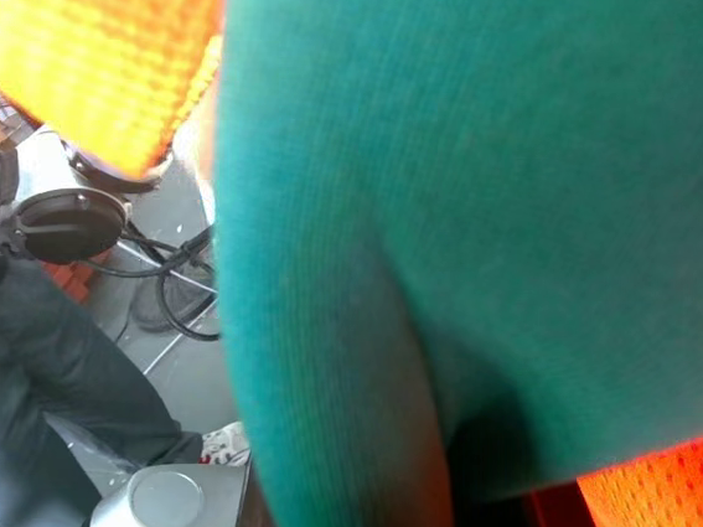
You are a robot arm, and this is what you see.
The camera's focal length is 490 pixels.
**What depth does the camera see the spot at column 14, row 392 at, in centimetres?**
63.1

**What's the range from the camera to the spot at column 109, row 186, in centimetres?**
29.8

**If I'm looking through this camera, how far away is the spot at column 124, row 385, in centimetres?**
83.7

**I need the actual distance from the spot at column 495, row 383 to the spot at column 61, row 216, not the on-screen one. Use centimetres.**
30.7

**depth from camera for the spot at column 283, row 32
Use centimetres.**
5.0

**How far away from the viewer does the spot at column 495, row 383 sit, in centimetres?**
6.1

**Is the spot at column 30, row 375 more distant from the camera than 30 cm?**
Yes.

**What is the depth value of the spot at column 61, row 216, in centimetres?**
29.4

